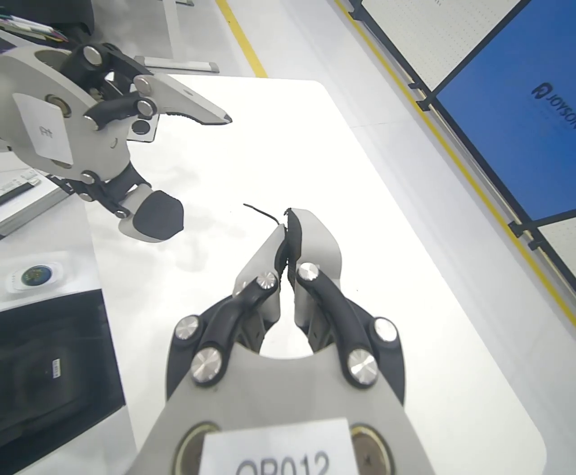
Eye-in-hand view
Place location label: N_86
How far from the camera would you say the white table at (382, 270) is?
About 41.2 centimeters from the camera.

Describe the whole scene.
Two grey and black robot grippers are over a white table with rounded corners, one reaching up from the bottom and the other coming in from the left. A thin dark strand is visible by the tips of the lower gripper. Beyond the table are a pale floor with yellow lines and a blue and white panel in a dark frame.

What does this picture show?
It shows two robot grippers above a white table in an indoor workspace, with a thin dark strand by the closed fingertips of one of them.

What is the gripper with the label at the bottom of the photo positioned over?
A white table

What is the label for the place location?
N_86

What's the distance from my viewpoint to the point at (311, 294)?
Roughly 8.5 centimeters from the viewpoint.

how far apart the white table at (382, 270) and the point at (152, 208)
Approximately 40.3 centimeters.

